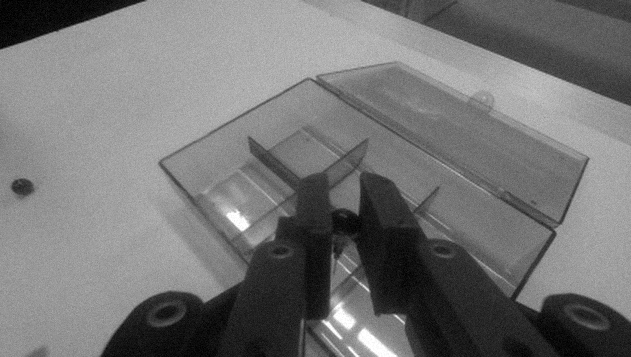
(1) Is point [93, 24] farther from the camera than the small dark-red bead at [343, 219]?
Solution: Yes
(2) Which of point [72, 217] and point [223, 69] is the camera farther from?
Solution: Point [223, 69].
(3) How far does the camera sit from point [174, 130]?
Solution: Roughly 274 mm from the viewpoint.
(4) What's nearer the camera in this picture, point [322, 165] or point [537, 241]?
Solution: That would be point [537, 241].
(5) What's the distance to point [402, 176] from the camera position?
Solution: Point [402, 176] sits about 233 mm away.
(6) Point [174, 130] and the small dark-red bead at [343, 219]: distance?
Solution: That's roughly 227 mm.
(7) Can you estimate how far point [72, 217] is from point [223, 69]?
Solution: My estimate is 192 mm.
